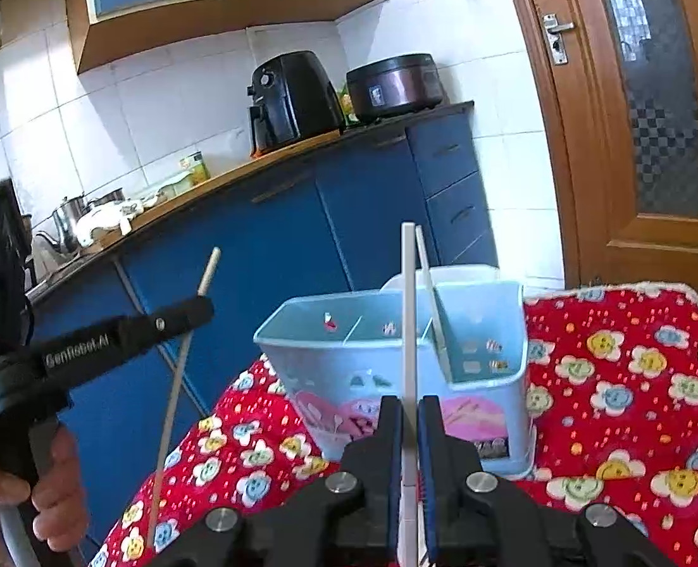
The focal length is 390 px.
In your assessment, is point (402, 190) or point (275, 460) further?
point (402, 190)

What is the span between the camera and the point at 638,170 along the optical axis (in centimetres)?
97.8

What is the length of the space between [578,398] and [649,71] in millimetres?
1155

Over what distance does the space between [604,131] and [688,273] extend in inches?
22.98

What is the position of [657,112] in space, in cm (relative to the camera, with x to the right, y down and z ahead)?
(92.7, -56.5, 84.0)

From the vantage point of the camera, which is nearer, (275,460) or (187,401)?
(275,460)

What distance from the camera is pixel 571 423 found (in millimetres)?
267

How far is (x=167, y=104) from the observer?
41.62 inches

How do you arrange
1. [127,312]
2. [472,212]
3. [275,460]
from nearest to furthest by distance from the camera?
[275,460]
[127,312]
[472,212]

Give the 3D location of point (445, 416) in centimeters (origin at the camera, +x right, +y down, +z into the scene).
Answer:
(6.1, 8.7, 23.6)

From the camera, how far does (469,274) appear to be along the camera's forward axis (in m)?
0.395

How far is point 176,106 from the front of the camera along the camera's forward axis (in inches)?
42.56

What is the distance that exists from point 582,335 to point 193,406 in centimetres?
68.7

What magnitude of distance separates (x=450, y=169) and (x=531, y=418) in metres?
1.104

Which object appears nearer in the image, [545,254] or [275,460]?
[275,460]

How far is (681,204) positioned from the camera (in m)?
0.911

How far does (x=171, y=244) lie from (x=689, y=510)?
2.533 ft

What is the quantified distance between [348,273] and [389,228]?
0.193 meters

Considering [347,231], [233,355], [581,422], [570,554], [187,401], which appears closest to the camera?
[570,554]

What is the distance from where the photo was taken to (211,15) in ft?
3.084

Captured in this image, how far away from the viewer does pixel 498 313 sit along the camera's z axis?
0.824 ft

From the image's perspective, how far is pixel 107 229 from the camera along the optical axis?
1.803 ft

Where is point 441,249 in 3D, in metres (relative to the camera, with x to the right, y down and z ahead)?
(0.301, -0.113, 1.245)
